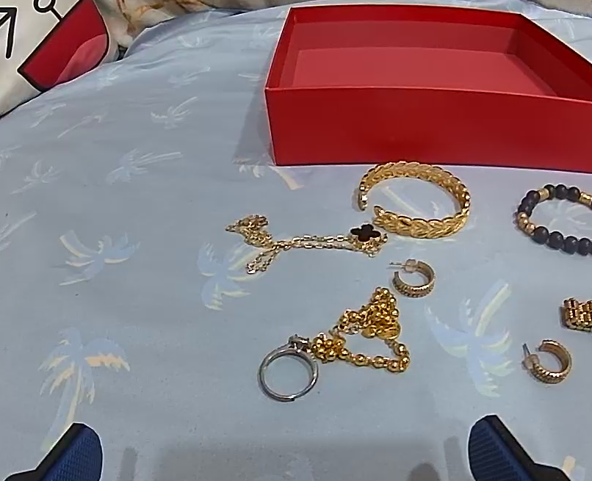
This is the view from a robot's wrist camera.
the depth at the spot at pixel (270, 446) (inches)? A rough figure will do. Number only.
5
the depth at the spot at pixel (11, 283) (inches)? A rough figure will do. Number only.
8
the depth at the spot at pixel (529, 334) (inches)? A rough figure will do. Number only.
6
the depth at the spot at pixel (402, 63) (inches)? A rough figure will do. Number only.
16
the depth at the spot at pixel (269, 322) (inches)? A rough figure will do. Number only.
7
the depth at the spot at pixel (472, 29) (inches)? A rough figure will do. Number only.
16
